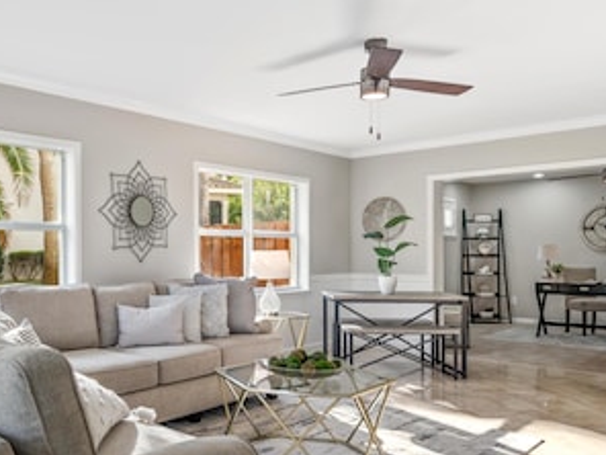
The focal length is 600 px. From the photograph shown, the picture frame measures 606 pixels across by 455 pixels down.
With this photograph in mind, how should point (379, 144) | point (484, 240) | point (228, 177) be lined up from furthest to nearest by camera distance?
point (484, 240) > point (379, 144) > point (228, 177)

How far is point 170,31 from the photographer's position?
3.47 meters

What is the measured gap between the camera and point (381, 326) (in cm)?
560

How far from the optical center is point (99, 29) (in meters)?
3.34

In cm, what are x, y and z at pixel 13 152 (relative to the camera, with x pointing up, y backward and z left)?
(56, -408, 212)

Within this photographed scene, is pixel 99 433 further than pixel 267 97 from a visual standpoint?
No

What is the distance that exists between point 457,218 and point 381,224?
10.4ft

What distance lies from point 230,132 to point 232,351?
8.25ft

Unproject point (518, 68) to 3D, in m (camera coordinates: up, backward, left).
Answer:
(1.07, -4.67, -1.42)

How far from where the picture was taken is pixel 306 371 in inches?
117

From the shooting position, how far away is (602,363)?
6.91m

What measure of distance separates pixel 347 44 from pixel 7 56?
2.14m

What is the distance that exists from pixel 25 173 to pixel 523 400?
13.7ft

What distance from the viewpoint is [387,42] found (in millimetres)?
3881

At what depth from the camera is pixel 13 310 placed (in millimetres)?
3500

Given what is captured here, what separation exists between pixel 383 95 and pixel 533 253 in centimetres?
732

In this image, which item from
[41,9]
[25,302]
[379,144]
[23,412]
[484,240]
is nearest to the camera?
[23,412]

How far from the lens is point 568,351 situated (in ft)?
25.2

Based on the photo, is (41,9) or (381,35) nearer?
(41,9)

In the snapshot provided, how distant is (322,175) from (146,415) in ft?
18.0

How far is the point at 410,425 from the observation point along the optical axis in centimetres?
410

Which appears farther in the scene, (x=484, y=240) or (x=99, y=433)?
(x=484, y=240)

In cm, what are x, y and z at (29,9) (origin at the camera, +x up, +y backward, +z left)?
(115, -298, 143)
